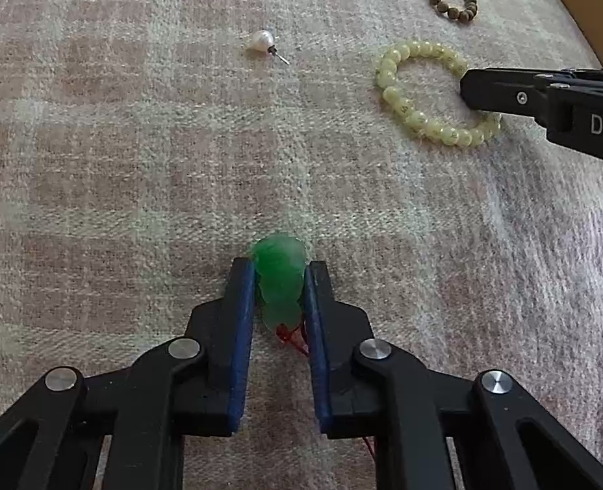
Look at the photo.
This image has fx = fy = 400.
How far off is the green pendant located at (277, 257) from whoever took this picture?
around 0.121 m
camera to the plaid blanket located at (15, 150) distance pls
around 0.109 m
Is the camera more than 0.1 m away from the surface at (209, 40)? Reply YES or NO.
YES
